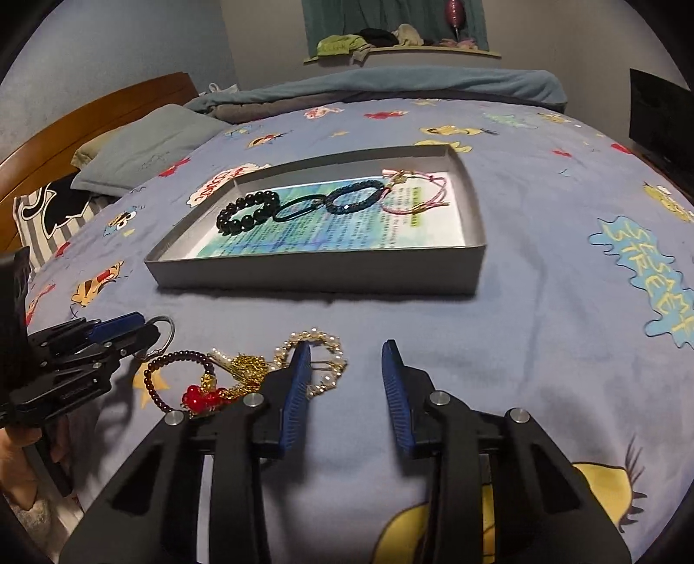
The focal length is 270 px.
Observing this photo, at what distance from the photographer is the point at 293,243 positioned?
230 mm

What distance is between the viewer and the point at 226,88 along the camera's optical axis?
5.405 ft

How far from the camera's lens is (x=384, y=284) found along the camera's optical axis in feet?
0.505

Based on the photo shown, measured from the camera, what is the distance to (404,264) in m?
0.140

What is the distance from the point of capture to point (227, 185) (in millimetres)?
333

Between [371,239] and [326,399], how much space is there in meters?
0.130

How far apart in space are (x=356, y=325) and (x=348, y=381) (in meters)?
0.034

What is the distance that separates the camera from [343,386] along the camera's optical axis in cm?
12.1

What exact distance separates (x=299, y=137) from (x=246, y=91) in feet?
2.788

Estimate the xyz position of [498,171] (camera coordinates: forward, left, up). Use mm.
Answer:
(262, -187, 136)

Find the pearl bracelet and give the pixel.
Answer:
[312,360]

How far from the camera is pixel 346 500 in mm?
83

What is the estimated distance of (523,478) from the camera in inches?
1.52

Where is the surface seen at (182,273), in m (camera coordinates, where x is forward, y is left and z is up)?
(0.200, 0.139, 0.009)

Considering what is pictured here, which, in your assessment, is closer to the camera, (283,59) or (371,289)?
(371,289)

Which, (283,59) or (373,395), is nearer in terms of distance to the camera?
(373,395)

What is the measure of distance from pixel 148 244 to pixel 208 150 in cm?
56.7

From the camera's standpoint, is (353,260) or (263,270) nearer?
(353,260)
